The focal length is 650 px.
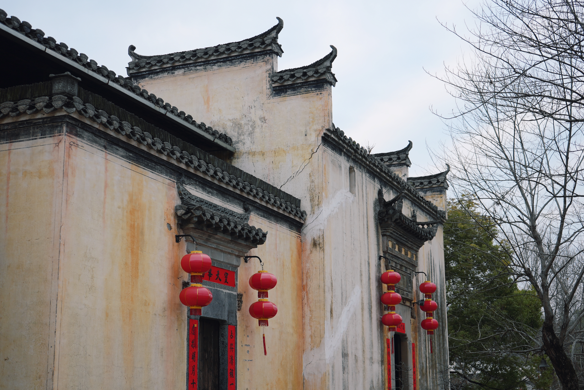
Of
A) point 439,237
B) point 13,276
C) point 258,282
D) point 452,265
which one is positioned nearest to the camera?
point 13,276

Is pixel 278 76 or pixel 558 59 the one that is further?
pixel 278 76

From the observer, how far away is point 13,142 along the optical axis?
6.84m

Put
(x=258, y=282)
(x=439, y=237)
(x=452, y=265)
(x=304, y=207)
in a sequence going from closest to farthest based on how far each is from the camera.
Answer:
(x=258, y=282) < (x=304, y=207) < (x=439, y=237) < (x=452, y=265)

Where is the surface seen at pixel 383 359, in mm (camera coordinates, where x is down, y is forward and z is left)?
(3343, 13141, -1862)

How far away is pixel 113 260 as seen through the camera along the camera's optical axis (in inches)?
276

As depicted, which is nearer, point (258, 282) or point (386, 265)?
point (258, 282)

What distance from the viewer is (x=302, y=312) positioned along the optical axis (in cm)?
1104

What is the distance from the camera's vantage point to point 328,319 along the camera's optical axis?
10.9m

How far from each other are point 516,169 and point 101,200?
25.0 feet

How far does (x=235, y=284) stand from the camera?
30.7 feet

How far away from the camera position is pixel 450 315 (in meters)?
22.1

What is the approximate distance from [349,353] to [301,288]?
1567 mm

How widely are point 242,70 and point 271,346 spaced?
16.8ft

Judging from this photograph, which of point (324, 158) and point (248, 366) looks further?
point (324, 158)

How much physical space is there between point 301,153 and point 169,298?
434 centimetres

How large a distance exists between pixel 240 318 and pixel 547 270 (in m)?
5.71

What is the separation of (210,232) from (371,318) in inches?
209

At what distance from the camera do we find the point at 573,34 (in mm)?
6602

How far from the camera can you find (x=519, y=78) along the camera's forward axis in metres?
7.50

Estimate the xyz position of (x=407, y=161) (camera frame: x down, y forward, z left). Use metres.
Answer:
(-0.89, 17.08, -3.06)

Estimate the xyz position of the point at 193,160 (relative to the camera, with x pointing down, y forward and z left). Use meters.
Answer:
(-0.46, 8.52, 1.29)

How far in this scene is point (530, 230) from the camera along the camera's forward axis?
1200 centimetres
